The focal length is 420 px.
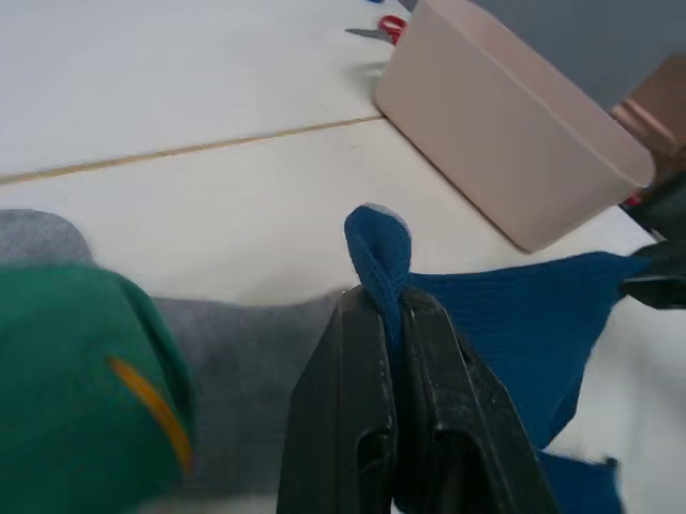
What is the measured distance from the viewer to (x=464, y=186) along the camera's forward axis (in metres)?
0.384

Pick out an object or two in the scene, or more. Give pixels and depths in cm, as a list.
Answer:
- grey sock (245,365): 16.2 cm

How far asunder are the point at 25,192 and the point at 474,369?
208mm

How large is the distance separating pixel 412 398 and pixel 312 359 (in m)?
0.017

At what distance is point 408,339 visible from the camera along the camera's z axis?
0.069 meters

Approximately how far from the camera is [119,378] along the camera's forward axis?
0.113 metres

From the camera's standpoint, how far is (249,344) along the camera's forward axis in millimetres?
171

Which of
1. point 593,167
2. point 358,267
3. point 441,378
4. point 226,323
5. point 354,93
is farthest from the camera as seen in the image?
point 354,93

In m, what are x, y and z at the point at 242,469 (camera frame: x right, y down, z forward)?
(-0.033, 0.071, 0.140)

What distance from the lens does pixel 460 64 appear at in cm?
34.3

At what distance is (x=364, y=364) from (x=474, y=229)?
329mm

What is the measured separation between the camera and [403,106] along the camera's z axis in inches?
15.23

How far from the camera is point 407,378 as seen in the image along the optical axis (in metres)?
0.066

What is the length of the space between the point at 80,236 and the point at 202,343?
0.253 feet

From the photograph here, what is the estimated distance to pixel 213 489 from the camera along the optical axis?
0.436ft

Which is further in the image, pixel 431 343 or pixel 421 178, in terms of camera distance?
pixel 421 178

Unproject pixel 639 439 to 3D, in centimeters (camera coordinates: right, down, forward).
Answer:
(20.6, 12.7, 28.9)

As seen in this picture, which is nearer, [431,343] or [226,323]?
[431,343]
